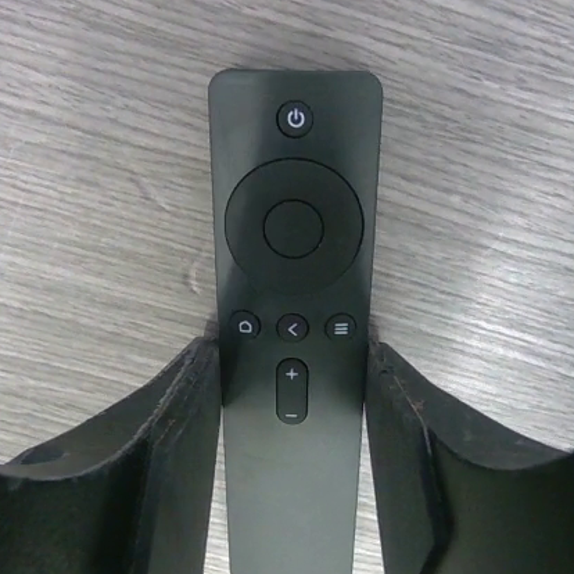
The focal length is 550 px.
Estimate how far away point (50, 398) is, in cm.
15.7
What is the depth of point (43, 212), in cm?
13.7
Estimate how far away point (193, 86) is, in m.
0.13
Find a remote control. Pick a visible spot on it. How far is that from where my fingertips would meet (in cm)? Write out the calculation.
Where the fingertips would meet: at (292, 351), depth ≈ 14.9 cm
Remote control: at (294, 226), depth ≈ 12.3 cm
Ahead = object depth − fingertip depth = 12.3 − 14.9 = -2.6 cm
Right of the fingertips ≈ 0.1 cm
Down from the fingertips ≈ -3.1 cm
Distance = √(ahead² + right² + down²) = √((-2.6)² + 0.1² + (-3.1)²) = 4.0 cm
